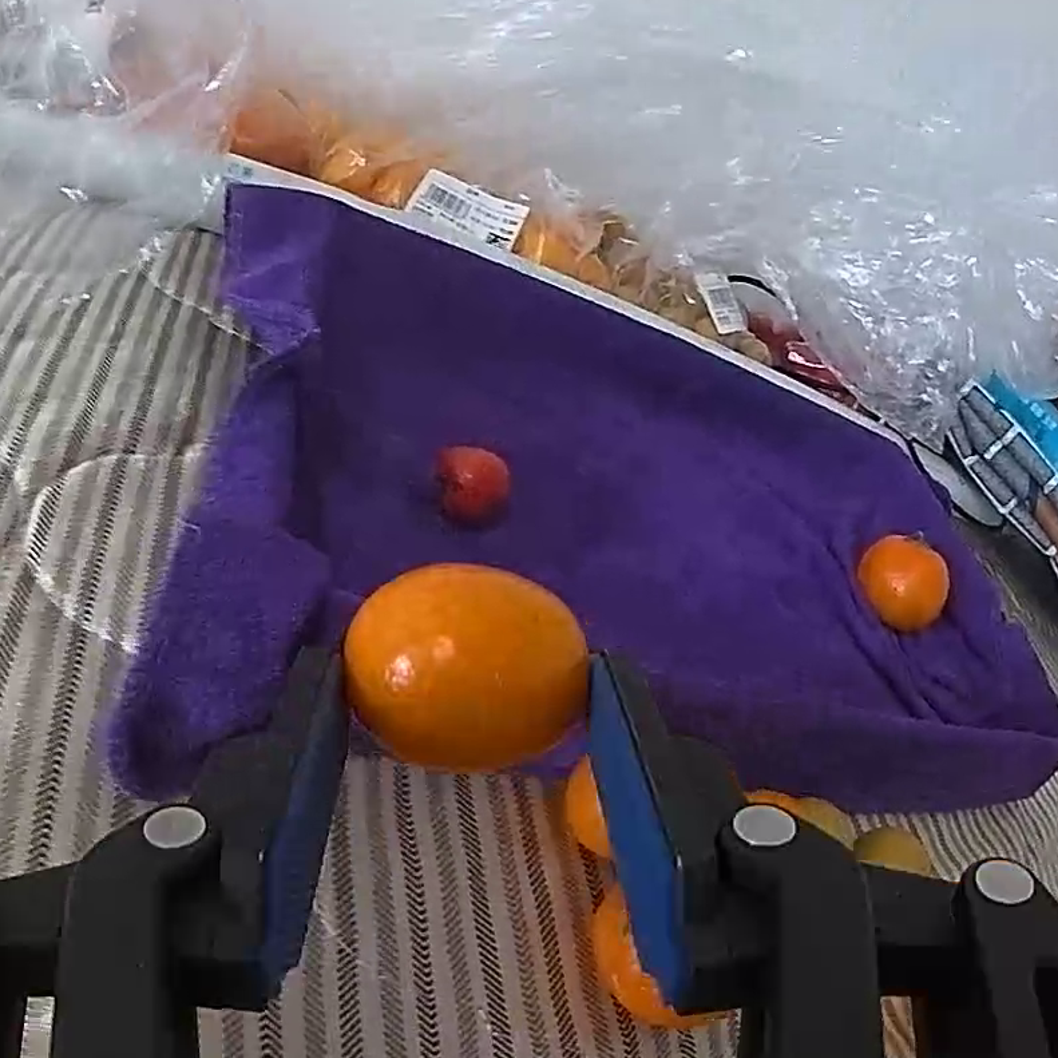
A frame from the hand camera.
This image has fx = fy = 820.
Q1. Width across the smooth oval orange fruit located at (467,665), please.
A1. approx. 35 mm

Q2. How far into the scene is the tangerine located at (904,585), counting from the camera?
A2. approx. 305 mm

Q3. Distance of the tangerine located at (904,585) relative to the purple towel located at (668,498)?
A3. approx. 110 mm

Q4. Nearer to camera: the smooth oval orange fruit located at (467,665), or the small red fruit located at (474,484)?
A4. the smooth oval orange fruit

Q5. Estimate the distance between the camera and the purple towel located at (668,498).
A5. approx. 316 mm

